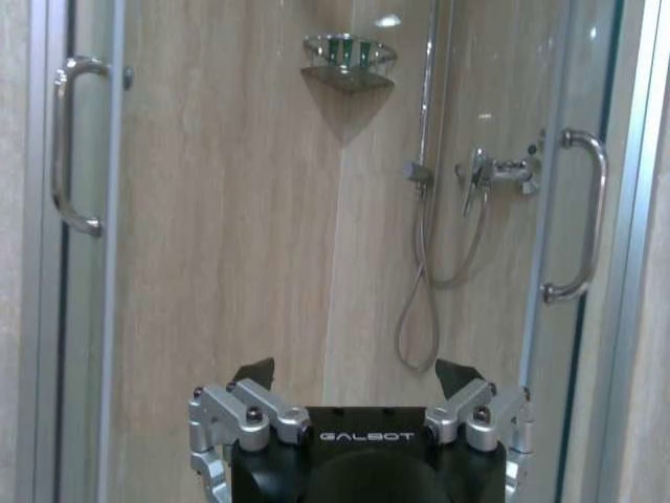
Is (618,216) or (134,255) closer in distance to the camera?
(618,216)

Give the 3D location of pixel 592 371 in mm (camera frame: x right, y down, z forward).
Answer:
(505, 166, 667)

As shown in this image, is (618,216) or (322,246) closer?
(618,216)

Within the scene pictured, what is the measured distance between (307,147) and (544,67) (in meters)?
0.650

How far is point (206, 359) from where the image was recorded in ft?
3.045

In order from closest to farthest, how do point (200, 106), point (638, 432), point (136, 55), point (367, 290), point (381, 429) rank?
point (381, 429), point (638, 432), point (136, 55), point (200, 106), point (367, 290)

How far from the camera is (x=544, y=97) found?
740 mm

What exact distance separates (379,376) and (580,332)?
53.6 cm

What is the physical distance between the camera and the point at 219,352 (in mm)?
950

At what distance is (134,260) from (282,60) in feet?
1.877

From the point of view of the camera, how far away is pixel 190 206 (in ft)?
2.817

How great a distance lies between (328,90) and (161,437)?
2.953ft

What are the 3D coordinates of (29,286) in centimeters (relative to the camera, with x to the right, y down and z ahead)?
(-59.7, 3.9, 65.4)

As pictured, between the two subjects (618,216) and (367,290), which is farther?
(367,290)

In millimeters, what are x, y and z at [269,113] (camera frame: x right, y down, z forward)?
(-197, -316, 979)

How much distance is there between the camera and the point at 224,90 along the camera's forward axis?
88.7 centimetres

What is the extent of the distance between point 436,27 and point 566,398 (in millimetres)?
750

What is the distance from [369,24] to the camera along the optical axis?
43.41 inches

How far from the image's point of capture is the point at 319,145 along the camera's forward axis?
1111mm

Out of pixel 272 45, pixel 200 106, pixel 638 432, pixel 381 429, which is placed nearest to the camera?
pixel 381 429

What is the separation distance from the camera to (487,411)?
13.4 centimetres

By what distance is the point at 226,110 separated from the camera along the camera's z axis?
895mm

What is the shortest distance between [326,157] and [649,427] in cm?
93.3
